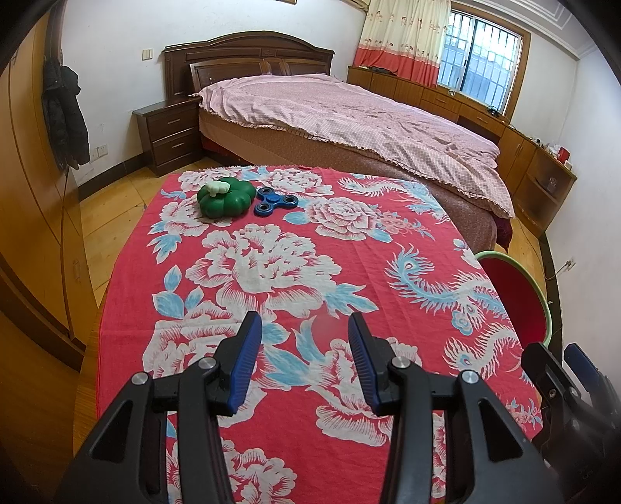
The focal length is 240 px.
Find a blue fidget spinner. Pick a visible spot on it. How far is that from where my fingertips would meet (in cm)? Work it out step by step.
Where the fingertips would meet: pixel (307, 318), depth ≈ 13.1 cm
Blue fidget spinner: pixel (276, 201), depth ≈ 36.3 cm
Ahead = object depth − fingertip depth = 36.3 − 13.1 = 23.2 cm
Right of the fingertips ≈ -4.8 cm
Down from the fingertips ≈ -12.1 cm
Total distance = √(ahead² + right² + down²) = √(23.2² + (-4.8)² + (-12.1)²) = 26.6 cm
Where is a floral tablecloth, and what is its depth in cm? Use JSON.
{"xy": [280, 271], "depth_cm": 28.1}
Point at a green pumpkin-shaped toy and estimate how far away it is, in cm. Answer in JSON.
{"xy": [226, 197], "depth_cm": 32.9}
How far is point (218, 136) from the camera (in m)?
1.340
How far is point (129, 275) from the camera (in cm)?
24.7
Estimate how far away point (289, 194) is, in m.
0.396
